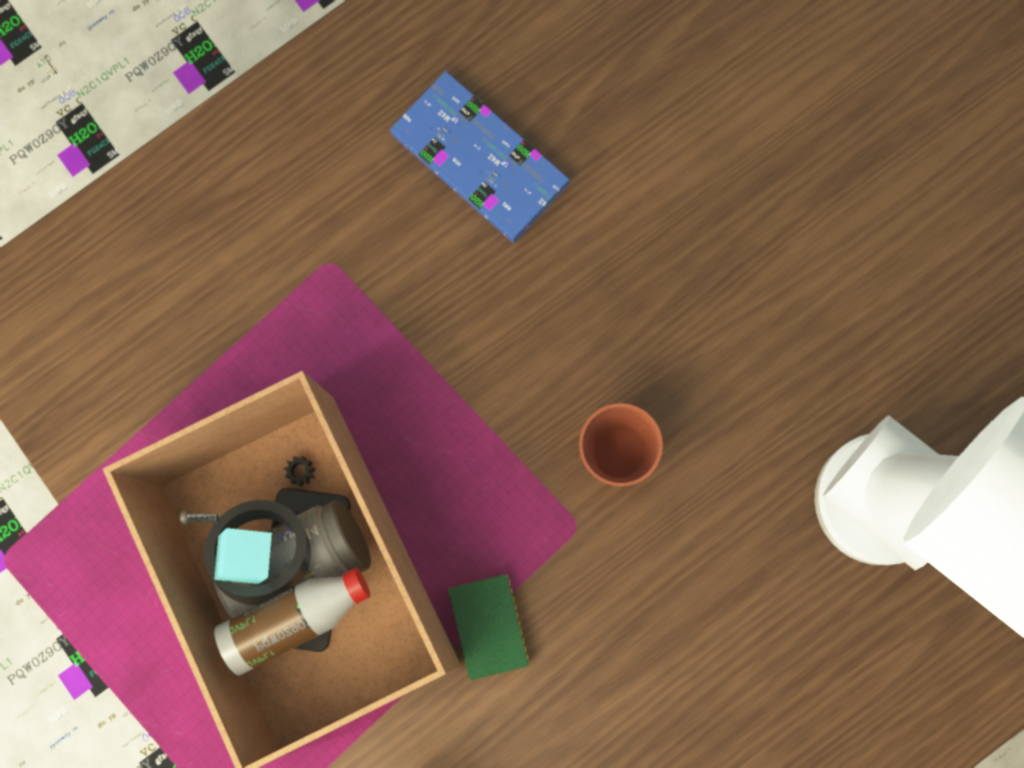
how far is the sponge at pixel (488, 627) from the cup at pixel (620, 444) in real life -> Roughly 0.2 metres
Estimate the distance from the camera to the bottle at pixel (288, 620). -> Roughly 1.3 metres
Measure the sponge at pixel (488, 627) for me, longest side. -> Roughly 0.1 metres
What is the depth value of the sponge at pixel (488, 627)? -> Roughly 1.4 metres
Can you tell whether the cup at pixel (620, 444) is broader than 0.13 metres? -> No
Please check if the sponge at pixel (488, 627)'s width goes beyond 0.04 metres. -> Yes
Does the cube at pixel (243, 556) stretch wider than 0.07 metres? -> No
